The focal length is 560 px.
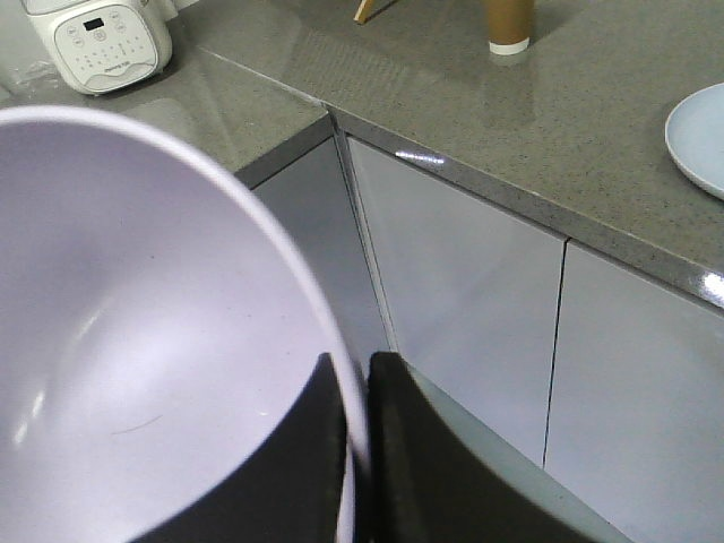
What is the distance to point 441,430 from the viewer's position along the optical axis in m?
0.086

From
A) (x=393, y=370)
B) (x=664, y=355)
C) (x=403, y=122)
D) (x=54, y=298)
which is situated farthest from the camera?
(x=403, y=122)

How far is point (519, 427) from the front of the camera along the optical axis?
1.052 m

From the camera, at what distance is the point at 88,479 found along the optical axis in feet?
0.499

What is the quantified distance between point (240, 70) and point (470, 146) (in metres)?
0.478

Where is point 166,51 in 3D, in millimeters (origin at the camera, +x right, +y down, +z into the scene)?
(-349, -359, 1000)

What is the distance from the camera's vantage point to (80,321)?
16.0cm

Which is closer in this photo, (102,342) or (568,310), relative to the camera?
(102,342)

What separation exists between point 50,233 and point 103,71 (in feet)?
3.060

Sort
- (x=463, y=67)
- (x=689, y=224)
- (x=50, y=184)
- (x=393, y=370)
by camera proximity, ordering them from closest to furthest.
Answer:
(x=393, y=370), (x=50, y=184), (x=689, y=224), (x=463, y=67)

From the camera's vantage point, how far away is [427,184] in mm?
782

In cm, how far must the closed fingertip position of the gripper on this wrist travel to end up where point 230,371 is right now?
5.0

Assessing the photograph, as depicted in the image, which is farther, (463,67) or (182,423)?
(463,67)

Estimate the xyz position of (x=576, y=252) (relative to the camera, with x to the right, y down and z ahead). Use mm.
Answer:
(243, -1, 640)

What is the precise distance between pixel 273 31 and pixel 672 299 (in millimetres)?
833

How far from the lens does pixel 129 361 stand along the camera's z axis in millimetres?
160

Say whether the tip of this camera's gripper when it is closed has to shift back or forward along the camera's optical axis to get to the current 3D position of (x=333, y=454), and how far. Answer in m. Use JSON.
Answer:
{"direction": "back", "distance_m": 0.042}

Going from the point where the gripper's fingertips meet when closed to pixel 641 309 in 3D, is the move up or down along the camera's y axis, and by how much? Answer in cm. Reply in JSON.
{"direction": "down", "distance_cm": 3.1}

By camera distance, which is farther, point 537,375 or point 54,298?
point 537,375

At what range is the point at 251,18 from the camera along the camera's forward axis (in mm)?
1123

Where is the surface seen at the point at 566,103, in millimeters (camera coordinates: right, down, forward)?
(260, -193, 722)

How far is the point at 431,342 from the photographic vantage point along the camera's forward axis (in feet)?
3.693

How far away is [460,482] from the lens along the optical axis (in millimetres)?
71

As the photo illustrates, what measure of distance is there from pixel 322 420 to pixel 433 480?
2.2 centimetres

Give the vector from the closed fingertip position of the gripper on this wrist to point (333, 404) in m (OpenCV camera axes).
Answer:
(-0.005, -0.005, -0.028)

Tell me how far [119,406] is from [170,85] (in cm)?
93.4

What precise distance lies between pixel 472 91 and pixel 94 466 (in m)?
0.730
